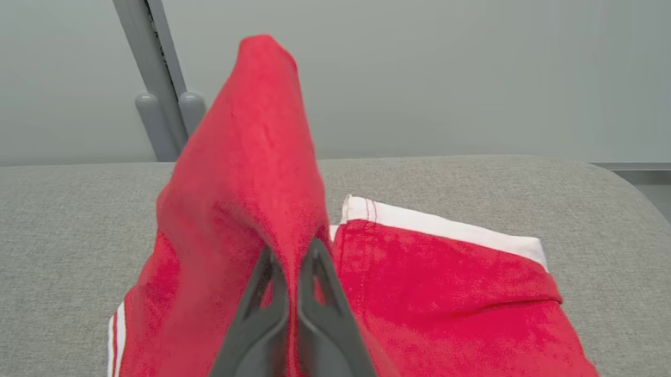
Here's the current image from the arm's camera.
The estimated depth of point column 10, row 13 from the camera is 52.0 centimeters.
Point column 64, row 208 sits 31.4 centimeters from the camera.
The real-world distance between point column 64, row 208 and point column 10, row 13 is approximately 40.3 centimeters.
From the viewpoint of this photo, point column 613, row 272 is 31.7 centimeters away.
